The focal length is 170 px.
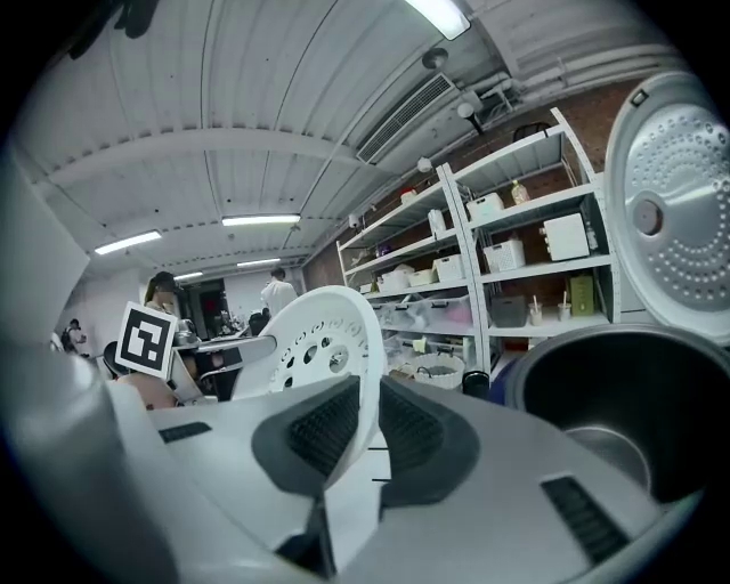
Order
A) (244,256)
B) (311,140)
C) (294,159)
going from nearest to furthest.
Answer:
(311,140) → (294,159) → (244,256)

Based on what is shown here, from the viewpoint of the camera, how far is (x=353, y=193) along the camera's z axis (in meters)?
2.840

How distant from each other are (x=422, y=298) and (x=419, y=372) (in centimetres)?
82.8

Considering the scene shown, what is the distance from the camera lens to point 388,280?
1992 mm

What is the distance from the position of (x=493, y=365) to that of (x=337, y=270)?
3702 mm

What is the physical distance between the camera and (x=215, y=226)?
238.8 cm

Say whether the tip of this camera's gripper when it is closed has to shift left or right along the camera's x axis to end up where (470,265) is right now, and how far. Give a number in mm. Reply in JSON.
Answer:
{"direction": "right", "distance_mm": 775}

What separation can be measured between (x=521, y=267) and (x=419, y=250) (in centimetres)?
101.8

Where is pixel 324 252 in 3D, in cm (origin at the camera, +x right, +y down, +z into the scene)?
(-123.1, -109.8, 453.8)

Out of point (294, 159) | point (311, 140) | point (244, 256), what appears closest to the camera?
point (311, 140)

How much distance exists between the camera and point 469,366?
1309 mm

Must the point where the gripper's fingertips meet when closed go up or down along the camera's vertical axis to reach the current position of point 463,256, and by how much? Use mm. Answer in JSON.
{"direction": "up", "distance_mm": 337}

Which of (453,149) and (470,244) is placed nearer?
(470,244)

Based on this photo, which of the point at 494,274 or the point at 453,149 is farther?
the point at 453,149

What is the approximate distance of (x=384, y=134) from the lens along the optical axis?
1.374 m

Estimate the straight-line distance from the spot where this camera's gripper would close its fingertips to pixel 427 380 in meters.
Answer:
1.251

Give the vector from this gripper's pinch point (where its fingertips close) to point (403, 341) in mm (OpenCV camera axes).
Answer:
(379, 490, 1748)

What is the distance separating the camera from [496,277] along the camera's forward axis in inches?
42.37

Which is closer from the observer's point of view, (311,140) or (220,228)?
(311,140)

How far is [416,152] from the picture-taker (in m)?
1.609

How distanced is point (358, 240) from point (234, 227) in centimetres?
256.0

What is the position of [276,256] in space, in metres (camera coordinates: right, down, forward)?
(-2.728, -1.080, 4.628)

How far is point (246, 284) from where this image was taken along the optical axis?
495.3cm

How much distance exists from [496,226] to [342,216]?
10.343 feet

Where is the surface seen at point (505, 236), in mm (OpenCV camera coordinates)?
(1317, -545, 1368)

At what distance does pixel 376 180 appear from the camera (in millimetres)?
2525

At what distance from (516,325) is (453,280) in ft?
2.008
